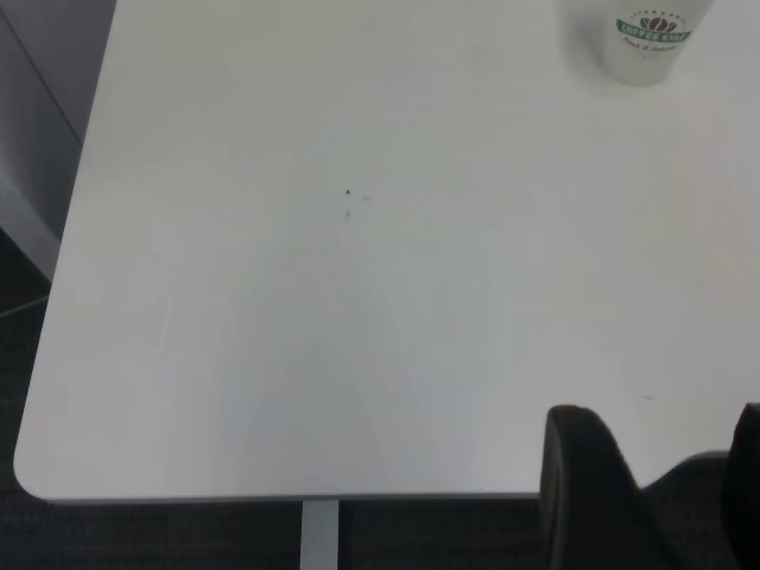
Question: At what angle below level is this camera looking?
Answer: Approximately 62 degrees

